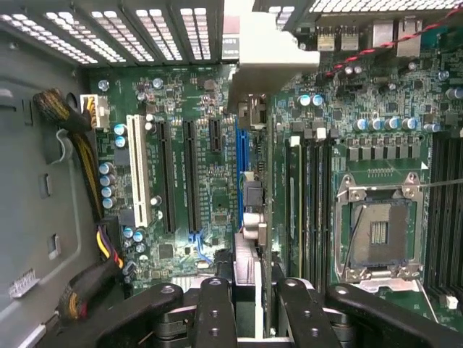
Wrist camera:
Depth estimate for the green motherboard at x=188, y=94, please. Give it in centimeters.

22.3 centimeters

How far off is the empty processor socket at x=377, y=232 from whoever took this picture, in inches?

9.6 inches

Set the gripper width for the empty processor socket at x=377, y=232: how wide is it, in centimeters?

4.5 centimeters

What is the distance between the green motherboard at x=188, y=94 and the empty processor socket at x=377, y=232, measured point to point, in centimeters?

19.6 centimeters

